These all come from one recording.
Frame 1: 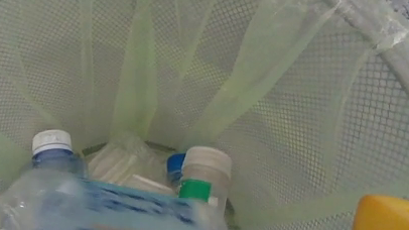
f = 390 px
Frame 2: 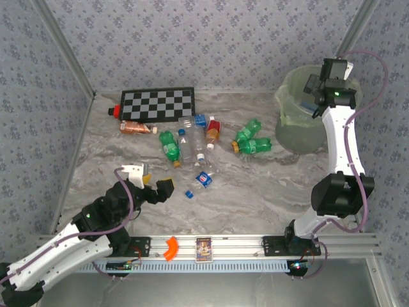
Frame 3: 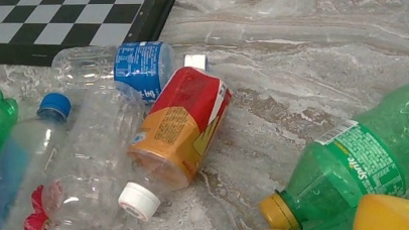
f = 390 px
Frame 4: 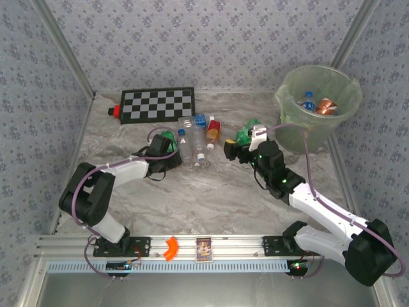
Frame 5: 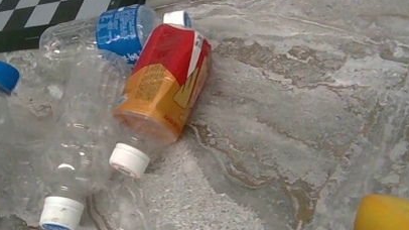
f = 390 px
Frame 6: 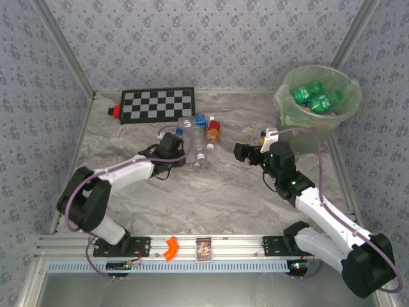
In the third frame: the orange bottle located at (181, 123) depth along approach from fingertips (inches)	7.9
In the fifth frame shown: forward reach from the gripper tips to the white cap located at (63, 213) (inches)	6.0
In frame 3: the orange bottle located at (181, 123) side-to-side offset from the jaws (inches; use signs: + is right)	+0.8
